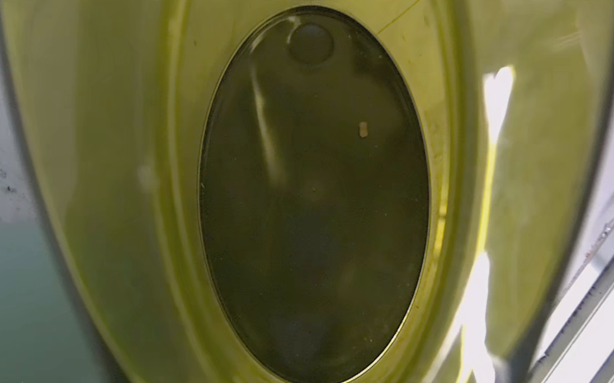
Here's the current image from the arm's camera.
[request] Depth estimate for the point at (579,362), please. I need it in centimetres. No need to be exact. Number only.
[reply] 21
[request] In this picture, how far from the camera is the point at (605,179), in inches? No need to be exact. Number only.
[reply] 8
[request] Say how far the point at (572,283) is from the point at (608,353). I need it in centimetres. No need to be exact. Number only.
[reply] 4
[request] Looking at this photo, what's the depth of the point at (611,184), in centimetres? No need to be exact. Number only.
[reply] 21
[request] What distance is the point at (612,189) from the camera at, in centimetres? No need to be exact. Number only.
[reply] 21
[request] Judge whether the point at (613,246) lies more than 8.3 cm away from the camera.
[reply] yes
